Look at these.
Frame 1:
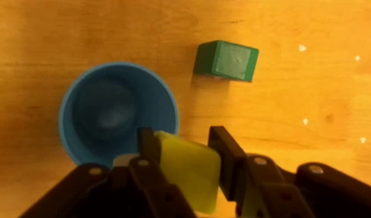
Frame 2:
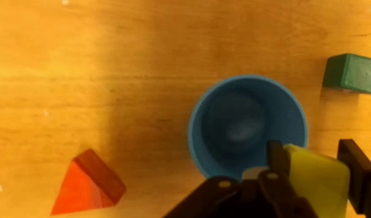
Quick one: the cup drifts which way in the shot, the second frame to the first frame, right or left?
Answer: left
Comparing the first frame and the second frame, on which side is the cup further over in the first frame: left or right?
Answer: left
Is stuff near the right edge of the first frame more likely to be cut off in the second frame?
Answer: yes
